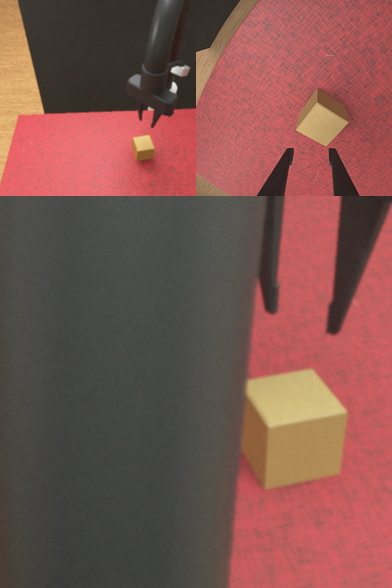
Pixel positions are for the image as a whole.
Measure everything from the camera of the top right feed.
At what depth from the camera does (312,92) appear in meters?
0.237

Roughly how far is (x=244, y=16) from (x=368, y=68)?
2.572 ft

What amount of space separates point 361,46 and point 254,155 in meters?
0.272

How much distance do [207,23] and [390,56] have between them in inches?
30.60

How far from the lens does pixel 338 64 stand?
0.215 meters

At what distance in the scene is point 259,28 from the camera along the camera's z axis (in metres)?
0.210

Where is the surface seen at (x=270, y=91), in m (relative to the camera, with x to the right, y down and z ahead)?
(-0.035, -0.010, 0.246)

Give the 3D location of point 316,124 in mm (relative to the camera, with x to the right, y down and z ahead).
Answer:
(28, 33, 202)

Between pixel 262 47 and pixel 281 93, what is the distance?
72mm

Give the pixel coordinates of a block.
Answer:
(322, 118)

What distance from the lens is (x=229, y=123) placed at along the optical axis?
28.5cm

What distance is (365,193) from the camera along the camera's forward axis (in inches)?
12.99

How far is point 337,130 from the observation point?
0.662 ft

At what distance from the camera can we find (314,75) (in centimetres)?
22.7

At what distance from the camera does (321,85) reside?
0.759 feet
